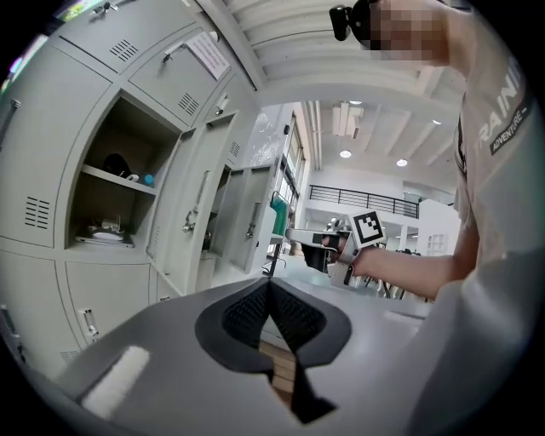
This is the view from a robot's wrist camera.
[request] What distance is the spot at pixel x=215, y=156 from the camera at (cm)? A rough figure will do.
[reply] Close to 25 centimetres.
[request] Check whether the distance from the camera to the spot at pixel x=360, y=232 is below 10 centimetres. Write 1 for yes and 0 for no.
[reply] 0
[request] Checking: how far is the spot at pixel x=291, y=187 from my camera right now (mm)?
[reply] 4499 millimetres or so.
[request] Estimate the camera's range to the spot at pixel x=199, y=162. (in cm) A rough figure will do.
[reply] Roughly 27 centimetres.
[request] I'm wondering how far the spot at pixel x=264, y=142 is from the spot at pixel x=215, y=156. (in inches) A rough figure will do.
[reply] Straight line: 31 inches.
